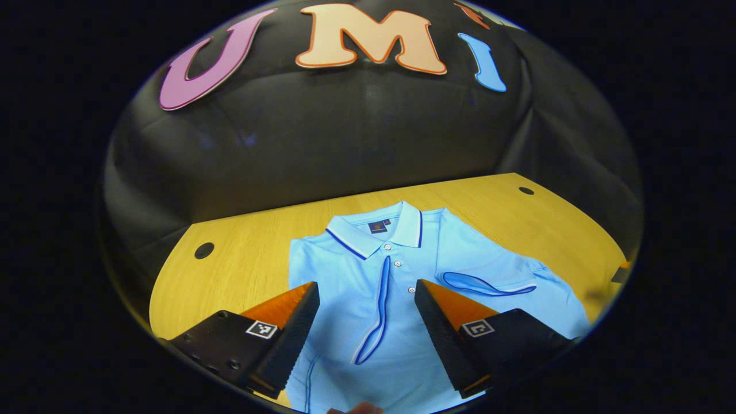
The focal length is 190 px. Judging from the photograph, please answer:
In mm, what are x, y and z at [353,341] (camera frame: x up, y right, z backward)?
(-140, -12, -134)

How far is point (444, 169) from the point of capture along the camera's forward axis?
1.459ft

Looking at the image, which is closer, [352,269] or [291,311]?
[291,311]

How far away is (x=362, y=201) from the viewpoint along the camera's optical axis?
1.297ft

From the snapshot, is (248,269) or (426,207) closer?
(248,269)

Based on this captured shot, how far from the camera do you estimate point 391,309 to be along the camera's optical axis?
0.542 ft

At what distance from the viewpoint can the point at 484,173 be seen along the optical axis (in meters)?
0.49

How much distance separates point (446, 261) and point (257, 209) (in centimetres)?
39.4

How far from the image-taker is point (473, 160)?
1.483 feet

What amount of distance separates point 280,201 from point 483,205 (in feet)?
1.45

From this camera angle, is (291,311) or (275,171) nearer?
(291,311)

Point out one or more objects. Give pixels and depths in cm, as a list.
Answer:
- light blue polo shirt (460, 270): 20.0 cm
- wooden table (253, 259): 24.4 cm

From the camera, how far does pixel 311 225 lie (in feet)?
1.07

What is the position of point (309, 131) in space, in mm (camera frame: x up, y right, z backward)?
(169, -108, -304)

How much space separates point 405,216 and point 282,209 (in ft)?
0.87

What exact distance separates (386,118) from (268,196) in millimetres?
311

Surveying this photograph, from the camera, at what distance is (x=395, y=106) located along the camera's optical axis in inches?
12.41

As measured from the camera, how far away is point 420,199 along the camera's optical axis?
0.39m
